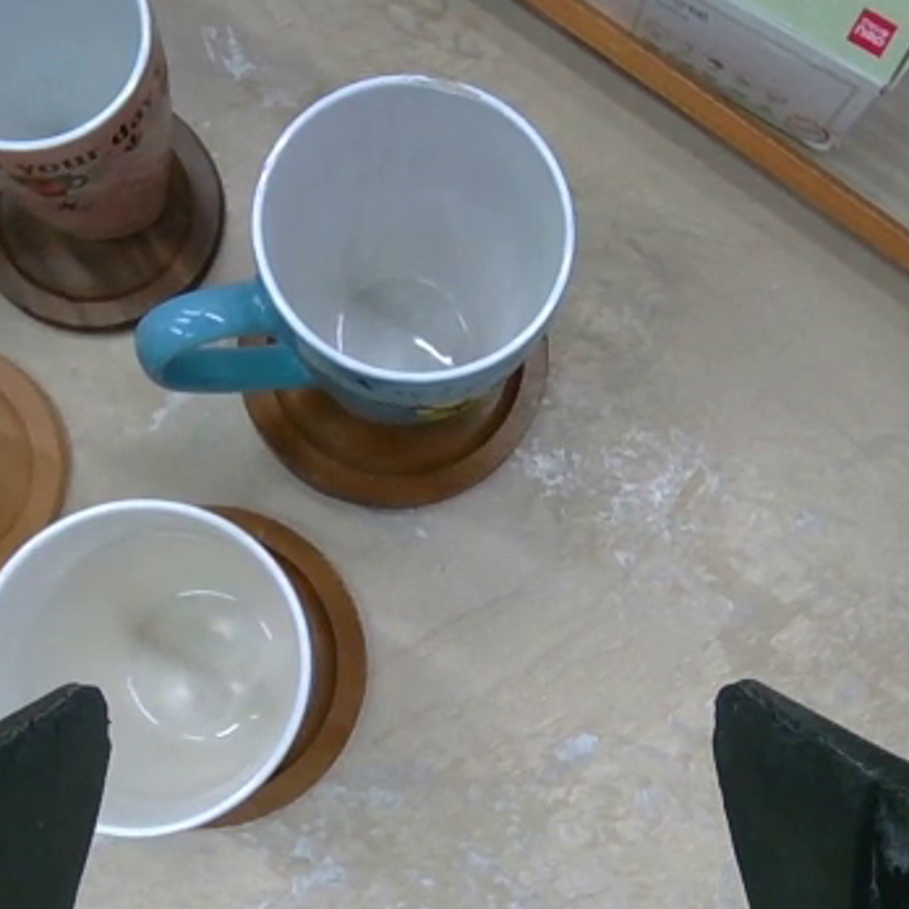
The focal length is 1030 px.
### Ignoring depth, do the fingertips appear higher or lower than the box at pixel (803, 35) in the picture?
lower

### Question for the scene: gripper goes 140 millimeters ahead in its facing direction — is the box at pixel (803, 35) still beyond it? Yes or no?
yes

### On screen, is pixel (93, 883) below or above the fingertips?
below

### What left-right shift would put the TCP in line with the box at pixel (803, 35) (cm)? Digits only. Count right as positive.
+12.6

